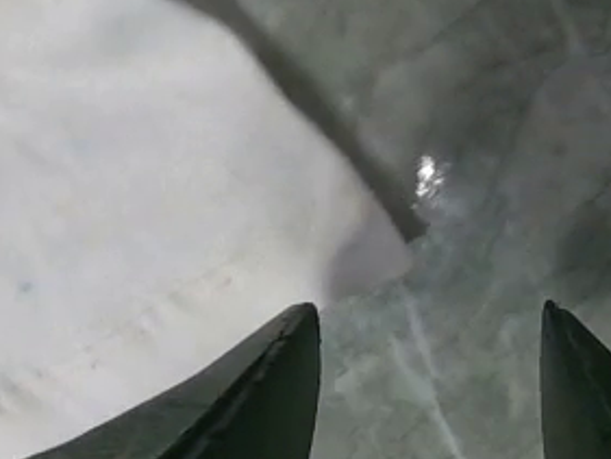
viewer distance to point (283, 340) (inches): 5.0
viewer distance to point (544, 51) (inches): 5.0
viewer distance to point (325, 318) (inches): 6.6
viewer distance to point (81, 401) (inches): 7.8
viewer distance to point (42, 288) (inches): 7.1
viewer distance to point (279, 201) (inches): 6.1
